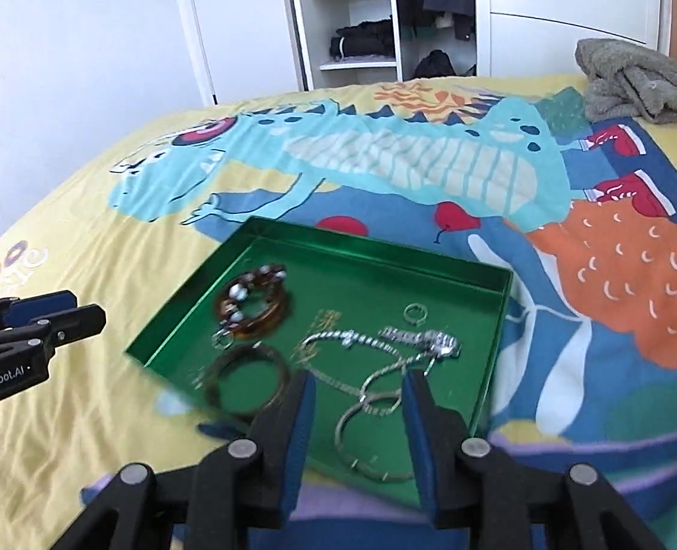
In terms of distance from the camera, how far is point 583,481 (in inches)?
2.24

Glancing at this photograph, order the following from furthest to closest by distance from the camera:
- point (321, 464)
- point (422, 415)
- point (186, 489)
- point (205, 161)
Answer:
point (205, 161) → point (321, 464) → point (422, 415) → point (186, 489)

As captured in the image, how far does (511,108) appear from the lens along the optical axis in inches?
26.89

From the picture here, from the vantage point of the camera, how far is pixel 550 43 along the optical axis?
0.960 metres

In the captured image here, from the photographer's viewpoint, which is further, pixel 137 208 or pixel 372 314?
pixel 137 208

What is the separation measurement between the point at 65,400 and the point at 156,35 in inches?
92.90

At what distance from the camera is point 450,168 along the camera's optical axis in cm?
48.9

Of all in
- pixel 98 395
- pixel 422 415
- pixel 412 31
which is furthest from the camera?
pixel 412 31

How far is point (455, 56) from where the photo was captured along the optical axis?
138.6 cm

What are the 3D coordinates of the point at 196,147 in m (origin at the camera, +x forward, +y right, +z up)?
(0.759, -0.328, 0.291)

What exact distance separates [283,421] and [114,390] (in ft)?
1.016

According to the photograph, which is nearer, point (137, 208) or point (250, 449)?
point (250, 449)

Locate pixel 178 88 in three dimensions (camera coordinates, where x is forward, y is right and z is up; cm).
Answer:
(206.8, -109.2, 125.4)

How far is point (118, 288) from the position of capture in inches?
16.41

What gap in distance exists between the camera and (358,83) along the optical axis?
1.528 metres

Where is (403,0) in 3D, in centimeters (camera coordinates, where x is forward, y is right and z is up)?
(112.3, 23.6, 108.2)

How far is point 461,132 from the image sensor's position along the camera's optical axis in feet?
1.940

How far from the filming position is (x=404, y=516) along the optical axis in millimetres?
199

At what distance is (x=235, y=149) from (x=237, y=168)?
0.098 metres

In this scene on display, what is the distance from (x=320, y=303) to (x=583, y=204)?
351mm

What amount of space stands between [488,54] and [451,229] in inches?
44.51

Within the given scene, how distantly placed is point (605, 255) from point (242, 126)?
0.776 m
